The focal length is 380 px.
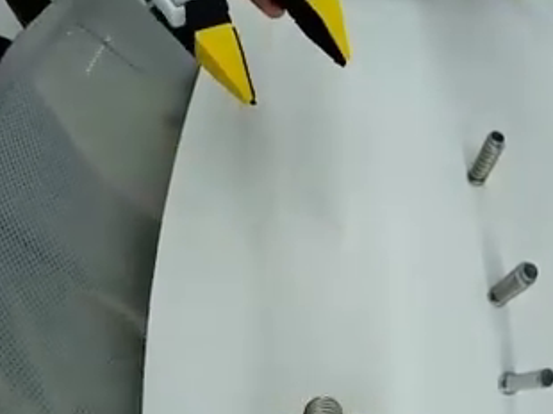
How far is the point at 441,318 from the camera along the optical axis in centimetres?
24.0

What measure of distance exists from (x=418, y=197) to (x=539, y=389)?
0.590 ft

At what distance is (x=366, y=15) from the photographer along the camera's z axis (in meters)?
0.424

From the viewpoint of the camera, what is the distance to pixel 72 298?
304mm

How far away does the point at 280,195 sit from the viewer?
0.309m

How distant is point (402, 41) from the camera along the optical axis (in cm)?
38.9

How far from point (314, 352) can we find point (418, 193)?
0.150 m

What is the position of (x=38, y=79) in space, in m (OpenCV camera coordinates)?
(-0.212, -0.119, 0.275)

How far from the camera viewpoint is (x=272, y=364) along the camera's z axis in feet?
0.802

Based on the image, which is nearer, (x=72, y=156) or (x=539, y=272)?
(x=539, y=272)

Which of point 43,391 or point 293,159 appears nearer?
point 43,391

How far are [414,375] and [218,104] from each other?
306 millimetres

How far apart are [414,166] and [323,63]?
0.159 meters

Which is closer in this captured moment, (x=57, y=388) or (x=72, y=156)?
(x=57, y=388)

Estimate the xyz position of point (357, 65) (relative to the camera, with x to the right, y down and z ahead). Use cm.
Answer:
(8.2, -15.2, 37.5)

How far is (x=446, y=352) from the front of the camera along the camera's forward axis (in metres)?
0.228

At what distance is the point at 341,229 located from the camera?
28.6cm
